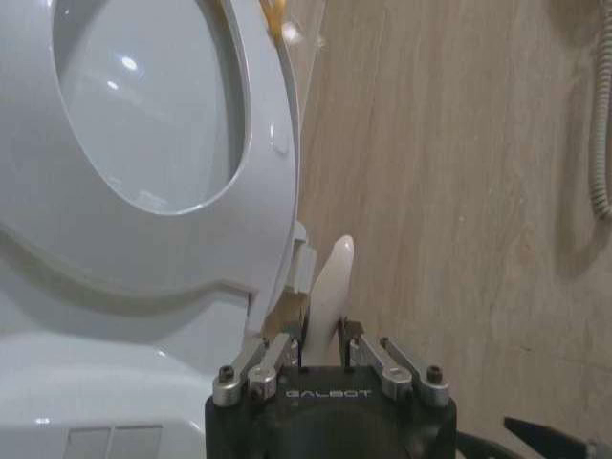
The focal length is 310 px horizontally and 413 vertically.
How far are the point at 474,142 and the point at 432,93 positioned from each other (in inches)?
5.55

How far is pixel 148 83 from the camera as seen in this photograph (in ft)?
1.247

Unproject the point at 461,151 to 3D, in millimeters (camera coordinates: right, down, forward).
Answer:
(298, -122, 605)

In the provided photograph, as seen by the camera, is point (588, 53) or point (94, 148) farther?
point (588, 53)

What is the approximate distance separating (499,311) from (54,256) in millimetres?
587

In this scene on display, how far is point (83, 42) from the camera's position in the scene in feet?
1.082

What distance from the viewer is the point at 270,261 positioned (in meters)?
0.416

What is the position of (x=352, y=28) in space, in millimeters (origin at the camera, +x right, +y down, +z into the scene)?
(126, -457, 908)

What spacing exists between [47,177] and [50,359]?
120mm

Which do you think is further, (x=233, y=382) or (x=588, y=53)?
(x=588, y=53)

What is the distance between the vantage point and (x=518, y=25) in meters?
0.584

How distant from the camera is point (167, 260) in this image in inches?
12.95

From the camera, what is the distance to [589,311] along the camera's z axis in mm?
432

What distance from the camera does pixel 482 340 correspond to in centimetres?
50.8

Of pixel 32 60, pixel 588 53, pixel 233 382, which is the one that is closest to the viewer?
pixel 233 382

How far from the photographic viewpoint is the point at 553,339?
44.9cm

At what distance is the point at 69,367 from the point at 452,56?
75.7 centimetres

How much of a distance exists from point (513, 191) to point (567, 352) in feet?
0.668

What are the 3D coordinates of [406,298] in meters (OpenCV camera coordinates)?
(0.192, 0.095, 0.612)

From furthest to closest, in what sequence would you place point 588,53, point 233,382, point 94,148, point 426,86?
point 426,86
point 588,53
point 94,148
point 233,382

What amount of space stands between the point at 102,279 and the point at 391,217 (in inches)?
21.25

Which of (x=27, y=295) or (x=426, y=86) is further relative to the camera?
(x=426, y=86)

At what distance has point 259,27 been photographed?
0.466 m
